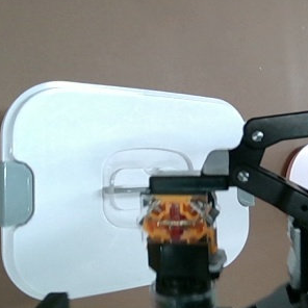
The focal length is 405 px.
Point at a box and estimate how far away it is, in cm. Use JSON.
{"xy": [67, 224], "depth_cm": 43.6}
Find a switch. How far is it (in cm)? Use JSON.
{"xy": [179, 224], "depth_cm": 15.7}
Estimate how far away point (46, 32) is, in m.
0.565
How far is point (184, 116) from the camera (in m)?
0.525
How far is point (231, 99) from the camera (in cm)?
76.2
